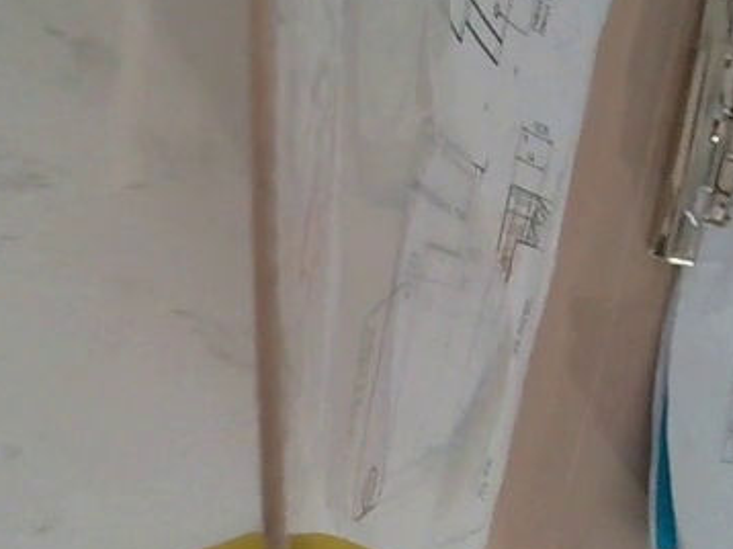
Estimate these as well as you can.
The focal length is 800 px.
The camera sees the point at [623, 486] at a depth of 10.7 inches.
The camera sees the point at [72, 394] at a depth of 8.7 inches.
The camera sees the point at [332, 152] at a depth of 9.0 inches.
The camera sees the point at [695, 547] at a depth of 11.1 inches.
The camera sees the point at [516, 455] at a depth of 10.2 inches.
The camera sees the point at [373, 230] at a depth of 9.1 inches.
